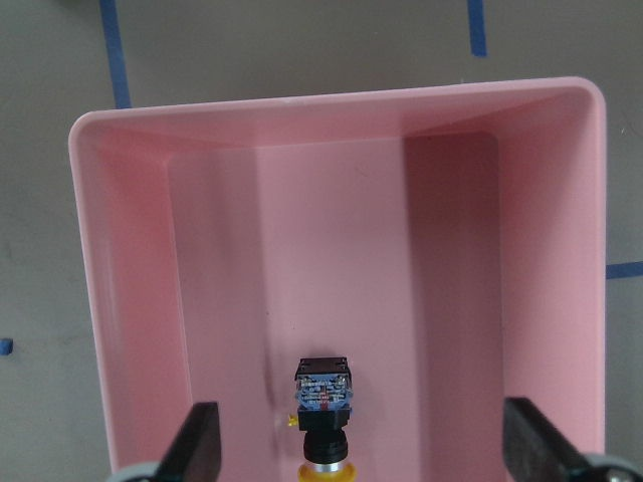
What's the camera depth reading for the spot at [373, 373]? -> 12.6 inches.
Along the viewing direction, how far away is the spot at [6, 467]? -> 13.0 inches.
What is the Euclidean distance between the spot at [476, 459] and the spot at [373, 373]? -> 3.8 inches.
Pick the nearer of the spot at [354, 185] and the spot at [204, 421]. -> The spot at [204, 421].
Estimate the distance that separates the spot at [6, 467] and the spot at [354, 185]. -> 12.5 inches.
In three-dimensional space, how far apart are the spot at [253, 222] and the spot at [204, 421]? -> 7.4 inches.
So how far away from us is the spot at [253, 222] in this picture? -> 12.2 inches.
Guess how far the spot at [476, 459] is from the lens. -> 12.9 inches.
